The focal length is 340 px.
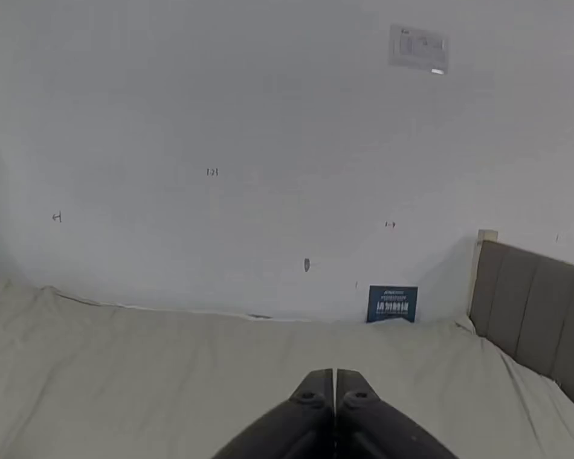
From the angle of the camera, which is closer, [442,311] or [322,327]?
[322,327]

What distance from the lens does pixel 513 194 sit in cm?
110.7

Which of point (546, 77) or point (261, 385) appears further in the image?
point (546, 77)

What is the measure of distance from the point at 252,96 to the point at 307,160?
293 millimetres

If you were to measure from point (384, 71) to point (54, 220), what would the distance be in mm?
1367

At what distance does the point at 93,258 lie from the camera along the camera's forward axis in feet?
3.896

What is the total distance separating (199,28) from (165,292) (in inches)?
37.29

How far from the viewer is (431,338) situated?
94.6cm

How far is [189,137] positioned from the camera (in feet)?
3.709

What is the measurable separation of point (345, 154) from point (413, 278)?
19.73 inches

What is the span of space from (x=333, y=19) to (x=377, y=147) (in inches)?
19.44

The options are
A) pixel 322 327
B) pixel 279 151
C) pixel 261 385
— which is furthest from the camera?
pixel 279 151

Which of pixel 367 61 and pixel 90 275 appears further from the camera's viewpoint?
pixel 90 275

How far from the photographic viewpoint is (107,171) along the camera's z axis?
1.154m

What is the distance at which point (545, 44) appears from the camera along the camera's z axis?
1.021 m

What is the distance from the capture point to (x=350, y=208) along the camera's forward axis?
44.80 inches

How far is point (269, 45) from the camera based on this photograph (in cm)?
108.4

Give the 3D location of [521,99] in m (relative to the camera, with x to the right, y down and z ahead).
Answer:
(0.901, -0.515, 1.062)

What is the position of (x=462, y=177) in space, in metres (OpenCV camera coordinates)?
(0.625, -0.189, 1.110)

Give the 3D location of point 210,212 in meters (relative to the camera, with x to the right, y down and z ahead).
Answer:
(-0.261, -0.055, 1.154)

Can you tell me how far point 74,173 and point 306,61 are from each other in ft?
3.118

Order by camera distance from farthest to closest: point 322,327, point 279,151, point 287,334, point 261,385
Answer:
point 279,151, point 322,327, point 287,334, point 261,385

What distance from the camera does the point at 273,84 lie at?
110.0cm
